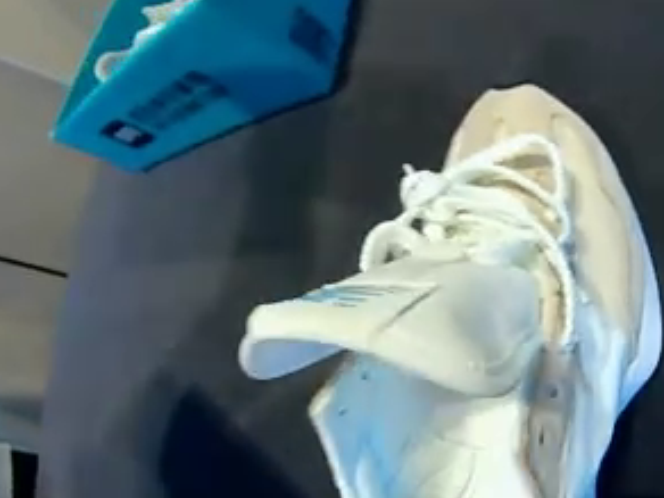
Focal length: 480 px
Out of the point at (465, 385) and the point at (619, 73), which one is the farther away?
point at (619, 73)

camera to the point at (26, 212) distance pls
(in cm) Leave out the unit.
149.7

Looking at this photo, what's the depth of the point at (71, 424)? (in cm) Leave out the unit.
58.9

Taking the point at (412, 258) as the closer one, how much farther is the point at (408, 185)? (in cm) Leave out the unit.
4.4

